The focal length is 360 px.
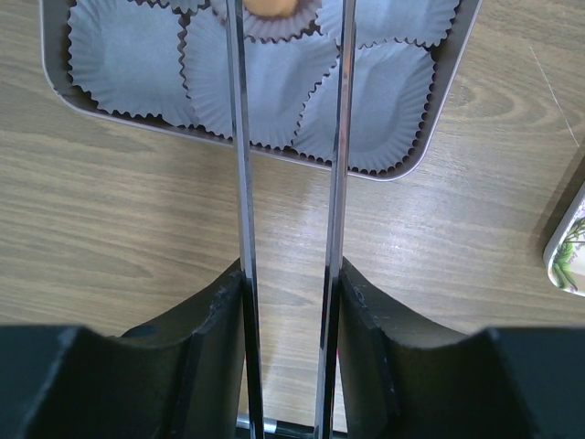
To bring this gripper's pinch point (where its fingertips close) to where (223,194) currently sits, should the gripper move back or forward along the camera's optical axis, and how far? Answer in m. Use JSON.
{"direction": "forward", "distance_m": 0.092}

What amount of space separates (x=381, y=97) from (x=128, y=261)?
8.19 inches

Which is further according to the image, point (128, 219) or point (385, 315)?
point (128, 219)

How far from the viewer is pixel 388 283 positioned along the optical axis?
10.51 inches

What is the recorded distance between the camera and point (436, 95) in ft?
0.574

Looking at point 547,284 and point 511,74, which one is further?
point 547,284

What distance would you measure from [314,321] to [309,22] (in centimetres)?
20.5

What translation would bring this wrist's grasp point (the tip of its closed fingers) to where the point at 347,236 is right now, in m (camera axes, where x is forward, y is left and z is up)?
(0.103, -0.039, 0.008)

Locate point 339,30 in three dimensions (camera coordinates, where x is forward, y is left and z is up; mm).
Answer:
(181, -22, 98)

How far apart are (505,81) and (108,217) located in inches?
10.75

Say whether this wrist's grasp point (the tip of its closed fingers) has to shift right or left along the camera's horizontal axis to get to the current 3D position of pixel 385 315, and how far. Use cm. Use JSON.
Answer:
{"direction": "right", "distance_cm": 2.3}

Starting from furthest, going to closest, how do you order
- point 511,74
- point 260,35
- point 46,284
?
point 46,284
point 511,74
point 260,35

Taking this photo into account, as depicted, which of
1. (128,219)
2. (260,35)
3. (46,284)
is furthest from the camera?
(46,284)

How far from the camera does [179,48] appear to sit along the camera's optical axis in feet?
0.590

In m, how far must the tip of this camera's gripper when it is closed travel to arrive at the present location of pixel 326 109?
0.094

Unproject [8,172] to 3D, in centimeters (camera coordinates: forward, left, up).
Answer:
(23.6, 19.2, 3.3)

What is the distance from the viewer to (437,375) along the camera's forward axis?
0.047 meters

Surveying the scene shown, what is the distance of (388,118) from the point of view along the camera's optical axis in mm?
217

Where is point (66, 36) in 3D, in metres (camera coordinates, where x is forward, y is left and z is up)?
(0.173, 0.112, 0.091)

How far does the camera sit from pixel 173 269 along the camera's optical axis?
263mm

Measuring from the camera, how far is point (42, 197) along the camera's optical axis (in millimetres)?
243

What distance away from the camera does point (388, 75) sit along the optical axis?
20.8 cm

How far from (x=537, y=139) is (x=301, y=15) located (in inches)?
6.65

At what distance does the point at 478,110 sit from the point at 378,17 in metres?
0.084

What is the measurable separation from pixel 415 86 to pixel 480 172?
0.080 metres

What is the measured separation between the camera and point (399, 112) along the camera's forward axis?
21.1 cm
